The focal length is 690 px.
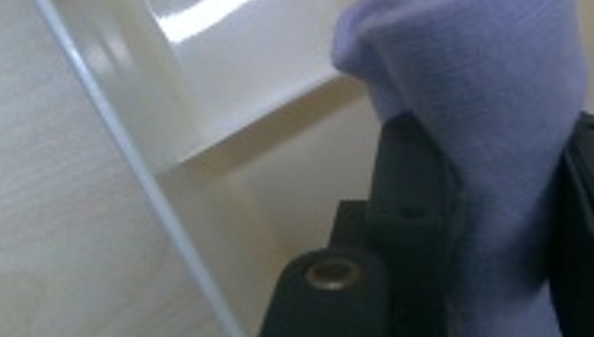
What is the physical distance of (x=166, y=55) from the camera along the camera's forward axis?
0.204 m

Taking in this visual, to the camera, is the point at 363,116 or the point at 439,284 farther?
the point at 363,116

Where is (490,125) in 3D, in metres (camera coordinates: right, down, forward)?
(0.025, -0.005, 0.085)

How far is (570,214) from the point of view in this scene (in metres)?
0.085

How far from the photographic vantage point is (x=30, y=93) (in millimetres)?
206

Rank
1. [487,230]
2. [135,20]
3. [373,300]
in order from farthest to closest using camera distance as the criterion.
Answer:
[135,20], [487,230], [373,300]

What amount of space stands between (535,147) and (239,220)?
4.98 inches

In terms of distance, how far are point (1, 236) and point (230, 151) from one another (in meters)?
0.065

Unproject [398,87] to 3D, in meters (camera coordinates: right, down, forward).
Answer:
(0.014, -0.011, 0.091)

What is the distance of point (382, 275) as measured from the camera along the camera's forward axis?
0.071 meters

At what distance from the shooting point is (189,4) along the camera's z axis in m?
0.203

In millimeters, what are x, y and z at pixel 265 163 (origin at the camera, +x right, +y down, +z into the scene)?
(-8, -2, 208)

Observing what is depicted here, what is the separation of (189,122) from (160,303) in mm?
53

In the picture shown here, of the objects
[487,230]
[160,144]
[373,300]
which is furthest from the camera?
[160,144]

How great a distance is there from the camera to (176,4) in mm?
203

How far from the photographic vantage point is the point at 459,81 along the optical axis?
0.083 m

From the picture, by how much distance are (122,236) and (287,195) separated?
48 mm

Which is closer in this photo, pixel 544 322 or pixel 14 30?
pixel 544 322

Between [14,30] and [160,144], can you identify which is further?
[14,30]

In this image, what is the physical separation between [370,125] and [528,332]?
0.118m

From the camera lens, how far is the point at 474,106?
3.32 inches

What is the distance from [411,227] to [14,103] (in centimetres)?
16.0

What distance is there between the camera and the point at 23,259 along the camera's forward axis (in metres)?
0.210
